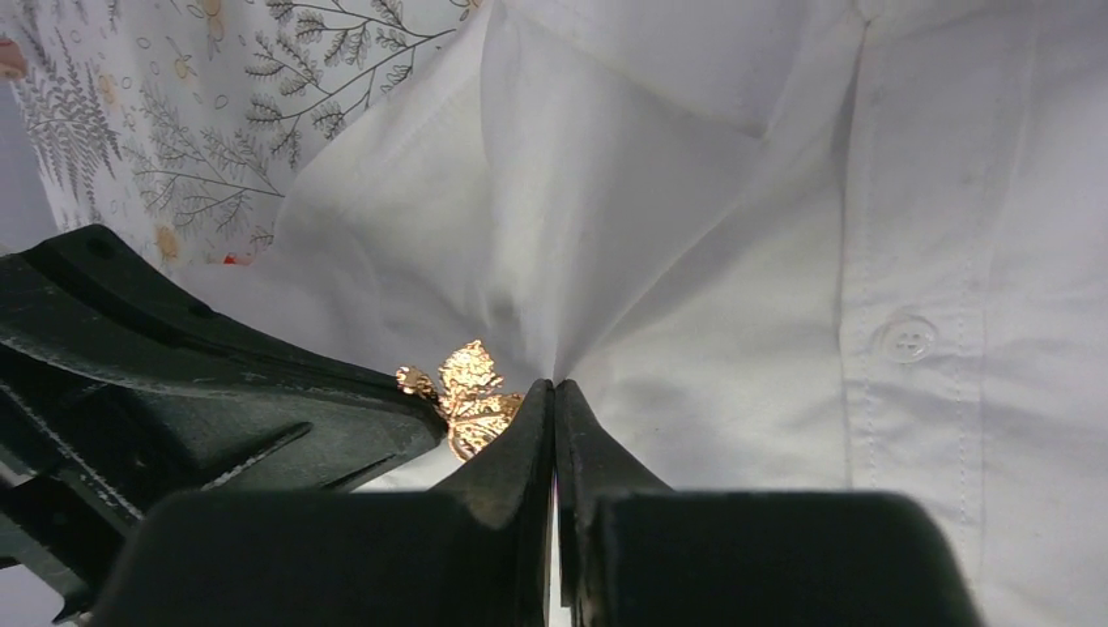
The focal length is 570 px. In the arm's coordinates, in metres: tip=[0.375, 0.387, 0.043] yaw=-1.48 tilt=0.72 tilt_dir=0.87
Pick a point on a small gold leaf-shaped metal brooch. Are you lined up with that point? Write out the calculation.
Small gold leaf-shaped metal brooch: pixel (474, 410)
Where the gripper would land if it went straight down: (595, 358)
Error right in the picture ≈ -0.026 m
Error up in the picture ≈ -0.014 m
Picture right, in the arm's axes = (cos(yaw), sin(yaw)) = (cos(-1.48), sin(-1.48)) = (0.091, -0.996)
Picture up, in the arm's axes = (-sin(yaw), cos(yaw)) = (0.996, 0.091)
Move = error right × picture right + error up × picture up = -0.026 × (0.091, -0.996) + (-0.014) × (0.996, 0.091) = (-0.016, 0.025) m
Goal = tip + move = (0.375, 0.387) + (-0.016, 0.025) = (0.359, 0.412) m
Distance to move = √((-0.016)² + 0.025²) = 0.030 m
Lined up (within 0.02 m)? 0.030 ≥ 0.02, so no
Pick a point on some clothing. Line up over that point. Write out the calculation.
Clothing: pixel (763, 231)
Where the gripper would land if it went straight down: (595, 358)
Error right in the picture ≈ 0.042 m
Error up in the picture ≈ 0.042 m
Picture right, in the arm's axes = (cos(yaw), sin(yaw)) = (cos(-1.48), sin(-1.48)) = (0.091, -0.996)
Picture up, in the arm's axes = (-sin(yaw), cos(yaw)) = (0.996, 0.091)
Move = error right × picture right + error up × picture up = 0.042 × (0.091, -0.996) + 0.042 × (0.996, 0.091) = (0.046, -0.038) m
Goal = tip + move = (0.375, 0.387) + (0.046, -0.038) = (0.421, 0.349) m
Distance to move = √(0.046² + (-0.038)²) = 0.060 m
Lined up before moving (within 0.02 m)? 0.060 ≥ 0.02, so no
